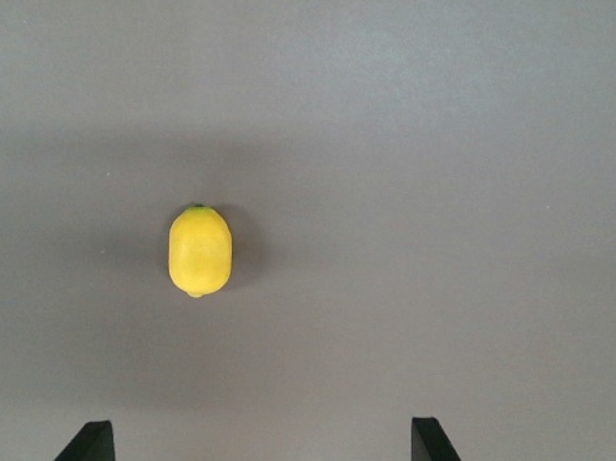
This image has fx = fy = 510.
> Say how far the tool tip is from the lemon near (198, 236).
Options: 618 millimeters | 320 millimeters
320 millimeters
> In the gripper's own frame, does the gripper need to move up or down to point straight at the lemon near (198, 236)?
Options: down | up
up
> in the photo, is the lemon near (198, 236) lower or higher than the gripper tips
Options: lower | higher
higher
